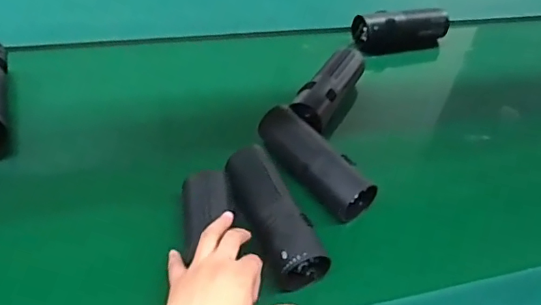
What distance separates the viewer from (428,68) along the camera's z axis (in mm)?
948

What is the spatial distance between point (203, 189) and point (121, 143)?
0.211 meters

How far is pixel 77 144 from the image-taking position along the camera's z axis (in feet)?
2.209

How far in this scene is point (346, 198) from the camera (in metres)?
0.558

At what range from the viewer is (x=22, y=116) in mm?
691

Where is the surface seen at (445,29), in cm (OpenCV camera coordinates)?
(31.4, -22.0, 89.5)

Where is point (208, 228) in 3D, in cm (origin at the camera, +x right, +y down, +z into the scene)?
(-5.7, 7.1, 47.3)

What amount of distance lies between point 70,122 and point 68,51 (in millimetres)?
152

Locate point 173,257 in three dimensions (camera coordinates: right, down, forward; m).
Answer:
(-0.093, 0.101, 0.488)

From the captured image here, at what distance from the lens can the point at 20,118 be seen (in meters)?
0.688

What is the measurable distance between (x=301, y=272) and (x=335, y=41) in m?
0.497

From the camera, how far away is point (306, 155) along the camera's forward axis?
0.592 m

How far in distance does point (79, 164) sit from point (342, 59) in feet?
1.286

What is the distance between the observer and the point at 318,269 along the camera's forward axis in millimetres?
513

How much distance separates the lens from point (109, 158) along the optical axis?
663mm

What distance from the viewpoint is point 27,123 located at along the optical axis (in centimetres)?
68.2
